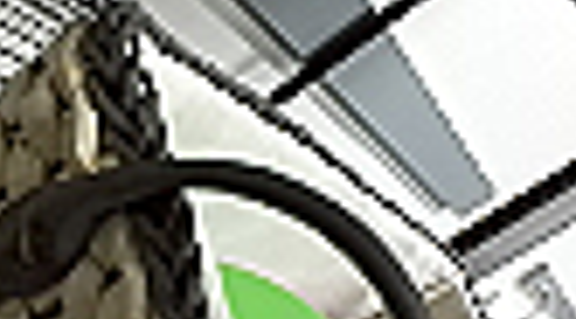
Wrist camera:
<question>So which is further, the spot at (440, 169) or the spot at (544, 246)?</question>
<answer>the spot at (544, 246)</answer>
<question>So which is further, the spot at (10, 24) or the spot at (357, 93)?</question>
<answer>the spot at (357, 93)</answer>
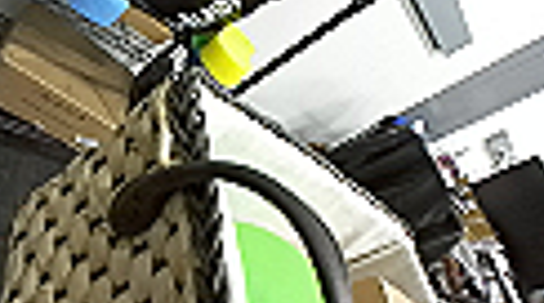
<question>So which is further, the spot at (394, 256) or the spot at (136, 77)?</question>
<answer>the spot at (136, 77)</answer>
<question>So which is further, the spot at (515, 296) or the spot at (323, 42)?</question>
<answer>the spot at (515, 296)</answer>
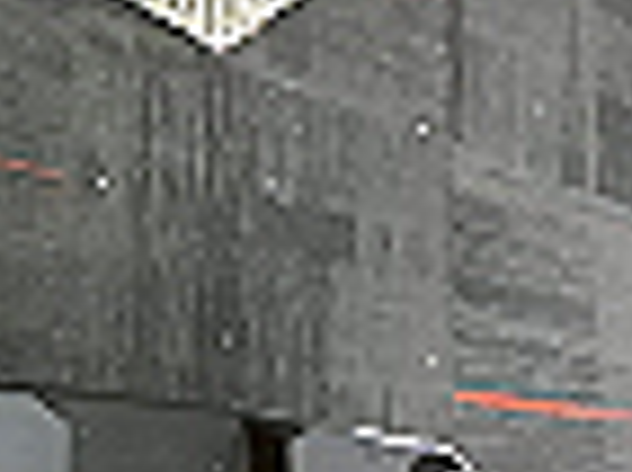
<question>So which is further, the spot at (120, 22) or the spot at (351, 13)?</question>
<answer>the spot at (351, 13)</answer>
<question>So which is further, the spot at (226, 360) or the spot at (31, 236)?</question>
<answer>the spot at (226, 360)</answer>
